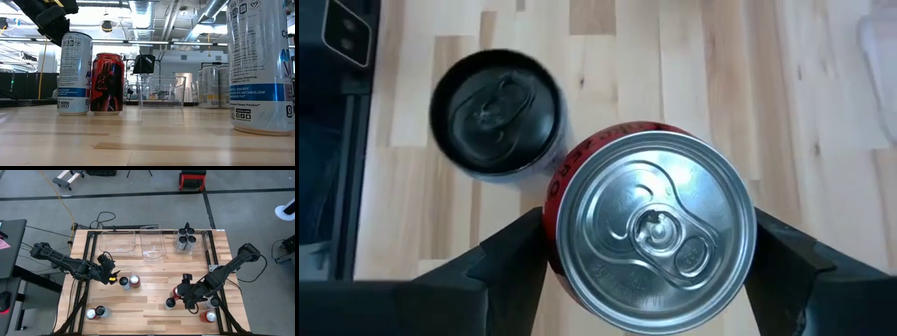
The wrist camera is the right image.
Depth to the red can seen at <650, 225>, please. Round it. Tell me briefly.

Looks like 8 cm.

